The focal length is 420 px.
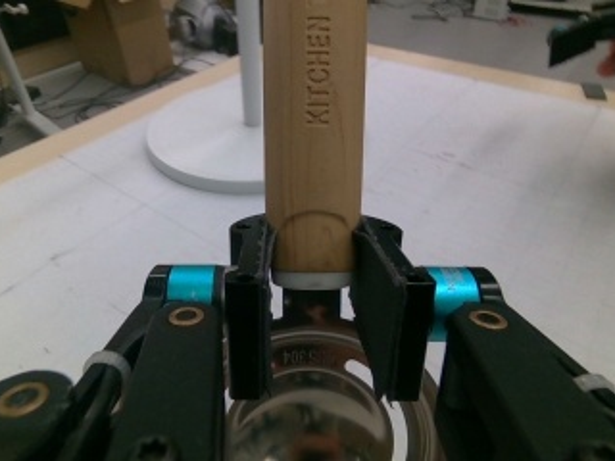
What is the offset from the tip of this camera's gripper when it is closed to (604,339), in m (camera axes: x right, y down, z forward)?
(0.161, 0.053, 0.128)

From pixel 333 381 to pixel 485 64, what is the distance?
8.540 ft

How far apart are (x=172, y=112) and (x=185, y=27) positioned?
2.216m

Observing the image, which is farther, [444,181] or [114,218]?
[444,181]

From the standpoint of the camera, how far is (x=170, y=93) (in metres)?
0.529

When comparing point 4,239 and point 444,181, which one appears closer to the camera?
point 4,239

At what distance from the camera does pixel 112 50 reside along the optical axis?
2.012 metres

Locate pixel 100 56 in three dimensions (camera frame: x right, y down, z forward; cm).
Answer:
(-110.2, -92.9, 211.5)

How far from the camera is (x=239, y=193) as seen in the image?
0.334 m

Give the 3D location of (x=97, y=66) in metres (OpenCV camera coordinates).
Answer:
(-1.167, -0.912, 2.195)

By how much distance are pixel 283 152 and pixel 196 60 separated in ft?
8.175

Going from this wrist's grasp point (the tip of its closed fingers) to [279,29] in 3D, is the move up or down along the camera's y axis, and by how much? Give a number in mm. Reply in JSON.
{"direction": "up", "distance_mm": 50}

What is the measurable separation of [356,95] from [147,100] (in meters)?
0.487

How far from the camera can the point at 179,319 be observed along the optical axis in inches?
2.59

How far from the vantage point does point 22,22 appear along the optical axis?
2.103 meters

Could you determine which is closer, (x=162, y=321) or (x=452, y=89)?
(x=162, y=321)

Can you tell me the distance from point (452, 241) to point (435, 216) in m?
0.029

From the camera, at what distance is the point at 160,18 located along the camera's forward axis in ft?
6.727

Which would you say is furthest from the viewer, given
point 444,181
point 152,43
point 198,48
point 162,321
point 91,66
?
point 198,48

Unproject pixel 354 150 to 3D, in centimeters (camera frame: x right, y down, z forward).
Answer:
(1.1, -1.8, 9.7)

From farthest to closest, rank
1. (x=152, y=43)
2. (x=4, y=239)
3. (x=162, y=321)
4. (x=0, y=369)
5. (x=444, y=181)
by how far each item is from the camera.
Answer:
(x=152, y=43) → (x=444, y=181) → (x=4, y=239) → (x=0, y=369) → (x=162, y=321)

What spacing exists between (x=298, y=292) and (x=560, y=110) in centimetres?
47.0

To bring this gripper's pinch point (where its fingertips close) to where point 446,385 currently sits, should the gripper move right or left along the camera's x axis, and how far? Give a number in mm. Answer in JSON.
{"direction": "right", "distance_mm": 23}

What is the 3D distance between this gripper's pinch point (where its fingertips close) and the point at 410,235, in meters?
0.204

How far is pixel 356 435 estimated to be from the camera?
8.4 centimetres

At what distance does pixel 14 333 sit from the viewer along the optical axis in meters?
0.225

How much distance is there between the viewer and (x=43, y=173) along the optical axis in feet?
1.158
